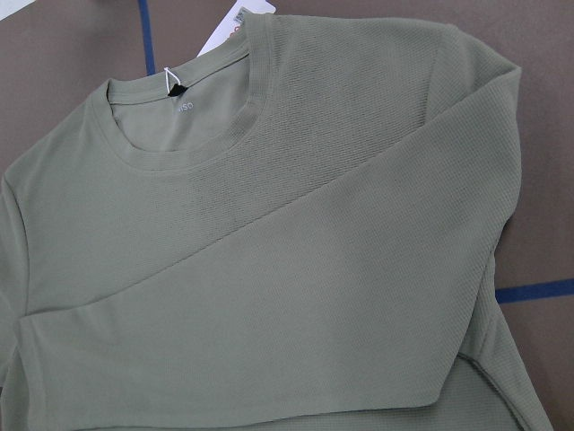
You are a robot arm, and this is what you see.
Which sits further from the lens, the point at (257, 276) or the point at (471, 205)?
Answer: the point at (257, 276)
Range to the point at (88, 46) in cm? Don't use digits.
Answer: forty-five centimetres
How far away does the point at (328, 291) sit from the point where this was shot in cm? Don't use digits.
Answer: thirty-two centimetres
Estimate the distance between the camera and the point at (155, 187). Use cm. Don't use digits.
Answer: thirty-nine centimetres
is the point at (43, 33) further away than 21 centimetres from cam
(yes/no)
Answer: yes
What distance separates the point at (352, 370) from the camera in cm? Don't use digits.
Answer: thirty centimetres
